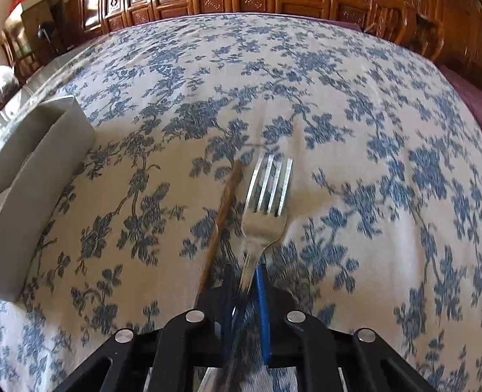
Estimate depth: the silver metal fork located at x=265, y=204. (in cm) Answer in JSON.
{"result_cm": 15.0}
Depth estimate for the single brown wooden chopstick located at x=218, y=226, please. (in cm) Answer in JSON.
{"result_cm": 14.4}
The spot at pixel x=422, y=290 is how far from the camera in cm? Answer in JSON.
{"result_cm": 10.9}
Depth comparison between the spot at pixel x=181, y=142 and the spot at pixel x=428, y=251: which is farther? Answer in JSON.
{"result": "spot at pixel x=181, y=142"}
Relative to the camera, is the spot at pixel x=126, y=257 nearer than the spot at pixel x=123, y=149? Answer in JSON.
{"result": true}
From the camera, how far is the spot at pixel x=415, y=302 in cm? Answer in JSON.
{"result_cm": 10.5}
